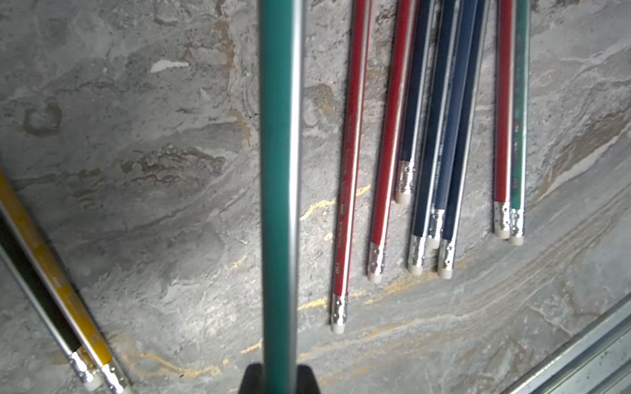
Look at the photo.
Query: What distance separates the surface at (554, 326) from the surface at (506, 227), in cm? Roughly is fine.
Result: 8 centimetres
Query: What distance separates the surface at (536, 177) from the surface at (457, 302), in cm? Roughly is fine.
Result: 8 centimetres
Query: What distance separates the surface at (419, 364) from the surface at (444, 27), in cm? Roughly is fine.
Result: 16 centimetres
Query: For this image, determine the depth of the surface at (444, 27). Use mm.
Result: 160 millimetres
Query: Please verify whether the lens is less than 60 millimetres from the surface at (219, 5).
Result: no
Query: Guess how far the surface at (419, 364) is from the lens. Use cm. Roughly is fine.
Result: 20 centimetres
